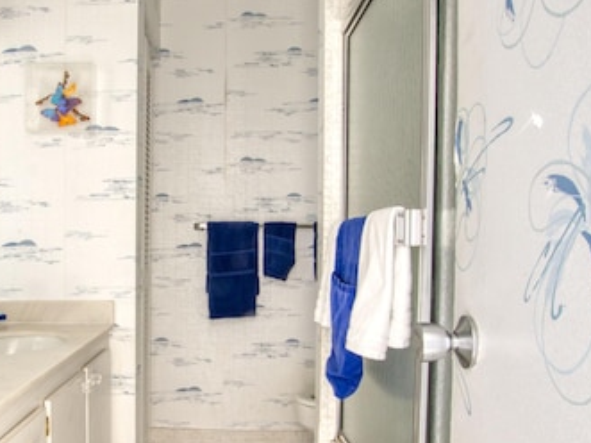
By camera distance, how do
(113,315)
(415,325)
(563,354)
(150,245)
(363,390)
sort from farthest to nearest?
(150,245)
(113,315)
(363,390)
(415,325)
(563,354)

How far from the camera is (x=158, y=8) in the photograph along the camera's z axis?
270cm

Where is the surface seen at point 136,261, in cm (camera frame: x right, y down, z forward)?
(-69, 17, 198)

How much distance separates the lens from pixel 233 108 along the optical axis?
2813 mm

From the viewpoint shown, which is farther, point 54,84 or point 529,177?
point 54,84

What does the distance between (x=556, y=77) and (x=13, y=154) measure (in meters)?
1.99

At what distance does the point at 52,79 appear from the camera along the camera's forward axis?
192cm

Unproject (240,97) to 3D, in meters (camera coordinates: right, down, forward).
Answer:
(-0.34, -0.71, 2.83)

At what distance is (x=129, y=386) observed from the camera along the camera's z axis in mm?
1923

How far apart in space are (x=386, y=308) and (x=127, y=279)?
123 cm

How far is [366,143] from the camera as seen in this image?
1.64m

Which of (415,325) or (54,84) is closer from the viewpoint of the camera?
(415,325)

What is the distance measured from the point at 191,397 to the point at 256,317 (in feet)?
1.95

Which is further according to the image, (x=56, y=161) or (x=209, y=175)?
(x=209, y=175)

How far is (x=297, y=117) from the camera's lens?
2.88 metres

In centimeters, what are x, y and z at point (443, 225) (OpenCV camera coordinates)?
(29, 1, 108)

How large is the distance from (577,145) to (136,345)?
1.84 metres

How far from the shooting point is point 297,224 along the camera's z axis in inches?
109

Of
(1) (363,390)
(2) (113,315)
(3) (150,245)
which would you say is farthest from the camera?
(3) (150,245)

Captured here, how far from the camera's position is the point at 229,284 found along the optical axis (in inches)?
103

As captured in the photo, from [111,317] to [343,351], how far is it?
1.07 meters

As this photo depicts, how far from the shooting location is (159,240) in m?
2.67

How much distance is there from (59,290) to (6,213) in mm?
403
